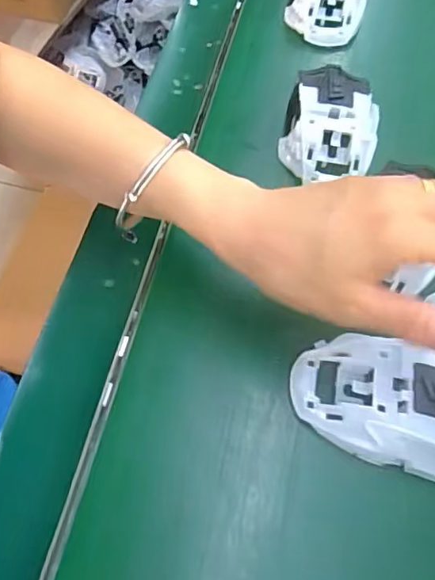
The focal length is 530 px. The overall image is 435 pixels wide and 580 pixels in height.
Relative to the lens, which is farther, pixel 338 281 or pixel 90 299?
pixel 90 299

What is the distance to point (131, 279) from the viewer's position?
13.91 inches

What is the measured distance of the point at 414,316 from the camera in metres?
0.248

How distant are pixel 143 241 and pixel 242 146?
0.115 m

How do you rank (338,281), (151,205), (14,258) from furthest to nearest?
(14,258), (151,205), (338,281)

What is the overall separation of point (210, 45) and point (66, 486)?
352 mm

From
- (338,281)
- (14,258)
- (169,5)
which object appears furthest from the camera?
(14,258)

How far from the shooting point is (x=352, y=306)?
0.837 feet

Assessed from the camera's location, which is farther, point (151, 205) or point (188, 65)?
point (188, 65)

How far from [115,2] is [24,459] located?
2.685 feet

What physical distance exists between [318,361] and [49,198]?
1038 mm

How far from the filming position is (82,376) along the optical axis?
329 mm

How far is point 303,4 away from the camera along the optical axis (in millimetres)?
438

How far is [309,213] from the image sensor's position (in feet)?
0.831

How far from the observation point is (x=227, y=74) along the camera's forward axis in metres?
0.451

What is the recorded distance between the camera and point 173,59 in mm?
439

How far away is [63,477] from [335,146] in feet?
0.906

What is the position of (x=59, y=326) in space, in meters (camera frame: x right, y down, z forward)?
(-0.100, 0.021, 0.337)

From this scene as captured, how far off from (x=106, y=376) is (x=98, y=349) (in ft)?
0.057

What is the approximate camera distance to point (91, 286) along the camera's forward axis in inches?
13.76

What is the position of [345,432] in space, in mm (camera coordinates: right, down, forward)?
(66, 72, 310)

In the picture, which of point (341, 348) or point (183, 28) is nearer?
point (341, 348)

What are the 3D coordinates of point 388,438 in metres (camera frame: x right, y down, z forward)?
(0.086, 0.073, 0.303)
